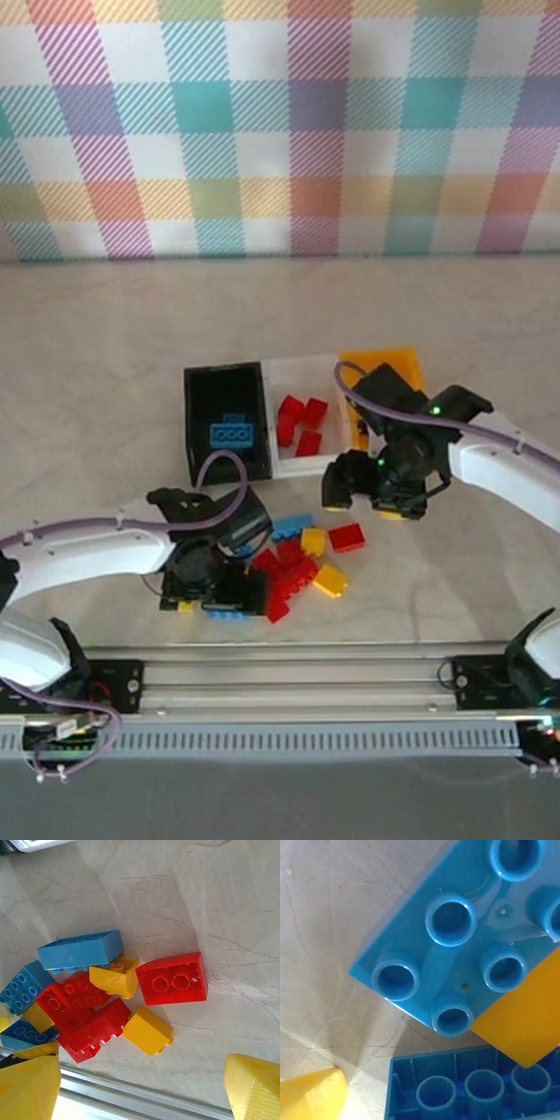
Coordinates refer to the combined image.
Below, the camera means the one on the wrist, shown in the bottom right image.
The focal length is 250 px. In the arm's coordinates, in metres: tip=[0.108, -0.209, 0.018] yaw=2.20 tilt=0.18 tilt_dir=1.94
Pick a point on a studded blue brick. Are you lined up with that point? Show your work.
Studded blue brick: pixel (471, 931)
Going straight down, the gripper lands at: (457, 1081)
Offset right in the picture ≈ 0.000 m
Offset up in the picture ≈ 0.062 m
Picture right, in the arm's axes = (cos(yaw), sin(yaw)) = (cos(2.20), sin(2.20)) = (-0.589, 0.808)
Picture up, in the arm's axes = (-sin(yaw), cos(yaw)) = (-0.808, -0.589)
Move = offset right × picture right + offset up × picture up = 0.000 × (-0.589, 0.808) + 0.062 × (-0.808, -0.589) = (-0.050, -0.037) m
Target = tip + move = (0.108, -0.209) + (-0.050, -0.037) = (0.058, -0.246) m
Length of the move = √((-0.050)² + (-0.037)²) = 0.062 m
Lined up (within 0.02 m)? 0.062 ≥ 0.02, so no
